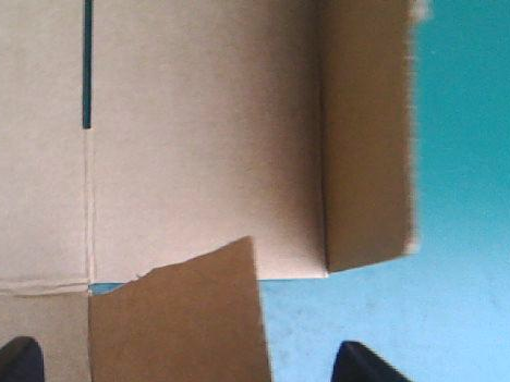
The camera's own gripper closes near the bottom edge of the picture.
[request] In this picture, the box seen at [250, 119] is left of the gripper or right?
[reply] Right
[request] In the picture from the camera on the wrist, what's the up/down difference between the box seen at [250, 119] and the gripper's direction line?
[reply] 36 millimeters up
